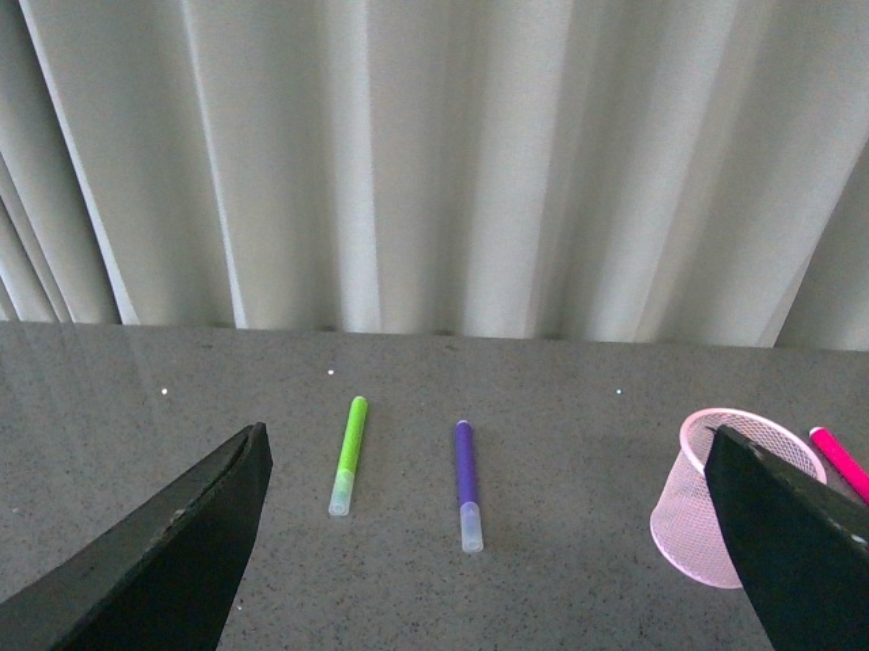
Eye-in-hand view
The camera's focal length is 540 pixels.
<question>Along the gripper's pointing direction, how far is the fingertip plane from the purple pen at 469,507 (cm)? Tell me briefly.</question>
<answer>22.2 cm or so.</answer>
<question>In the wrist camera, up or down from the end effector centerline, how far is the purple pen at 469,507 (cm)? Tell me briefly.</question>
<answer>Roughly 26.1 cm down.</answer>
